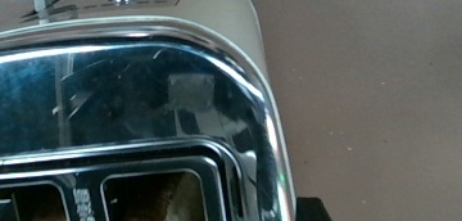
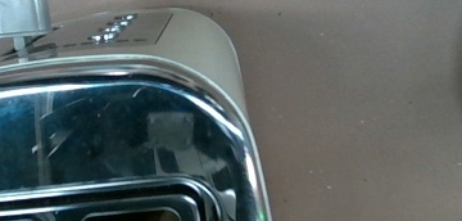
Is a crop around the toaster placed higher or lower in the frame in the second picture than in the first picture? Lower
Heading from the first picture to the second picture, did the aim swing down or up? Up
